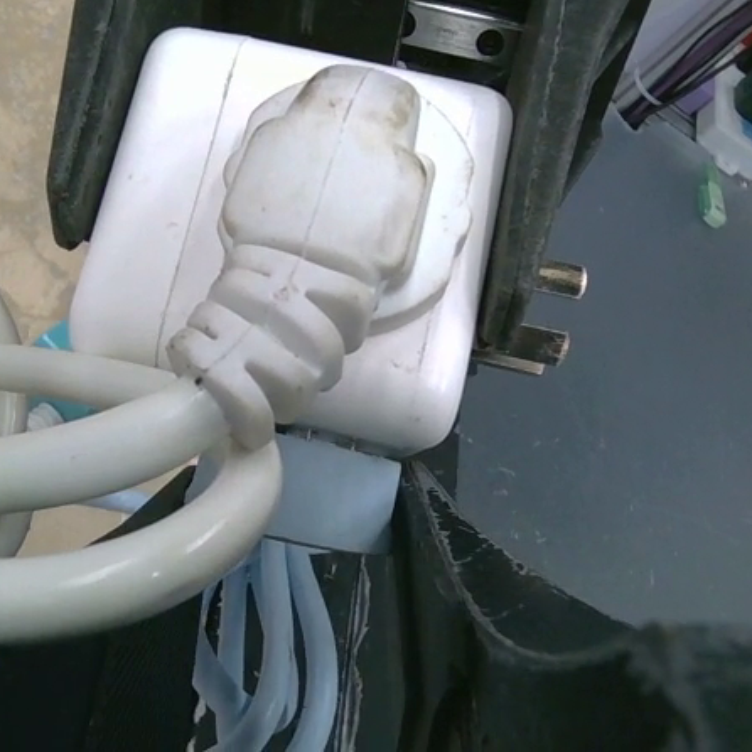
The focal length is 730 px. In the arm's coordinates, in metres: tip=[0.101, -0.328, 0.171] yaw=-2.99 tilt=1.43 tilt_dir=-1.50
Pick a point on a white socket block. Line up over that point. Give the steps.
White socket block: pixel (213, 73)
Spot straight below the gripper: (307, 472)
Gap right in the picture ≈ -0.045 m
Gap up in the picture ≈ 0.028 m
Picture right, in the arm's axes = (cos(yaw), sin(yaw)) = (cos(-2.99), sin(-2.99)) = (-0.989, -0.151)
Picture up, in the arm's axes = (-sin(yaw), cos(yaw)) = (0.151, -0.989)
Move = gap right × picture right + gap up × picture up = -0.045 × (-0.989, -0.151) + 0.028 × (0.151, -0.989) = (0.049, -0.021) m
Goal = tip + move = (0.101, -0.328) + (0.049, -0.021) = (0.150, -0.349) m
Distance to move = √(0.049² + (-0.021)²) = 0.053 m
Lined up before the move (within 0.02 m)? 0.053 ≥ 0.02, so no
